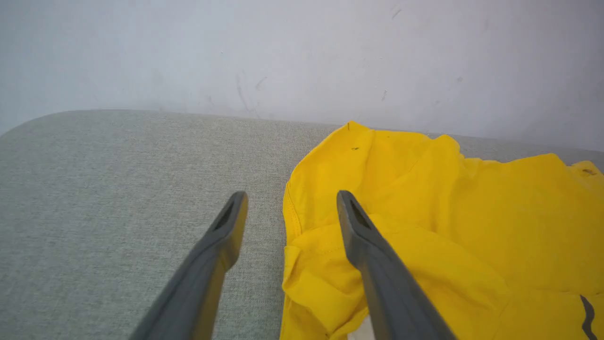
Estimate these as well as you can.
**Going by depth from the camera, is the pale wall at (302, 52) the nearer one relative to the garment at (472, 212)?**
no

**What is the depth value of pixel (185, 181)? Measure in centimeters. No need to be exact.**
21 cm

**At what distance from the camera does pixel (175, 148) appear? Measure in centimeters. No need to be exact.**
25 cm

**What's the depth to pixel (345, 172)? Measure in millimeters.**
220 mm

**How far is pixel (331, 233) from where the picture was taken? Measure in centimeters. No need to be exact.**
16 cm

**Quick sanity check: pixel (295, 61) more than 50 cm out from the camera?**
no

